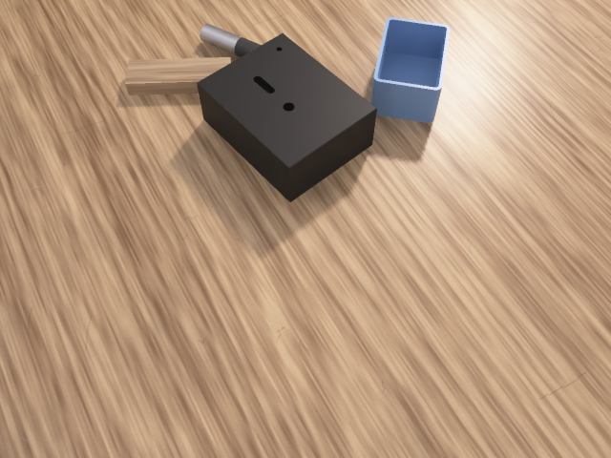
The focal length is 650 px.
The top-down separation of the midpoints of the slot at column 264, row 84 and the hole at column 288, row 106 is 1.0 inches.
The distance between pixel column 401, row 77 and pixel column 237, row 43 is 5.0 inches.
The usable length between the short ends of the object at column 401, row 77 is 2.5 inches.
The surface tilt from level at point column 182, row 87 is 89 deg.
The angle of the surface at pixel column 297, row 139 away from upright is 90 deg.
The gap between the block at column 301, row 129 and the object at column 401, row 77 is 0.8 inches.
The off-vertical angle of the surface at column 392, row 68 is 90 deg.
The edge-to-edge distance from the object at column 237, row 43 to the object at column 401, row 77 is 3.5 inches.
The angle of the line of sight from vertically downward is 33 deg.
